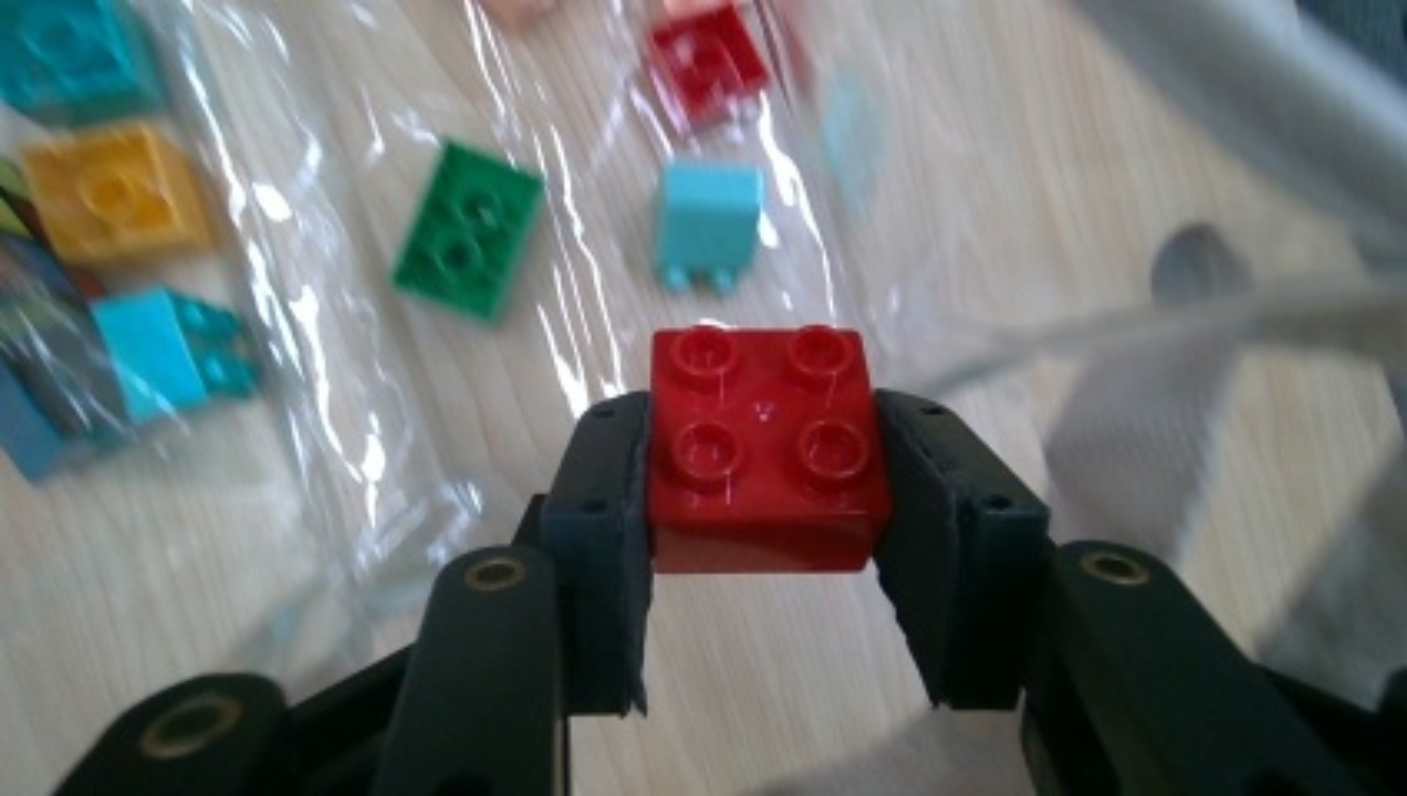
where is the orange block located at <114, 187> relative to the red four-stud square brick located at <768, 485> in camera left/right, up/down, forward/back terms? 0.169 metres to the left, 0.069 metres up, 0.104 metres forward
Seen from the wrist camera, is moving the red four-stud square brick located at <768, 485> toward the blue brick located at <81, 77> a move to the right or to the left? left
Does the light blue block located at <711, 190> have a width above 0.043 metres? no
What horizontal direction, left or right, takes the orange block located at <114, 187> to the light blue block located at <711, 190> in this picture? right
Which way does the blue brick located at <81, 77> need to move relative to the camera to reach the red four-stud square brick located at <768, 485>, farther or closer? closer
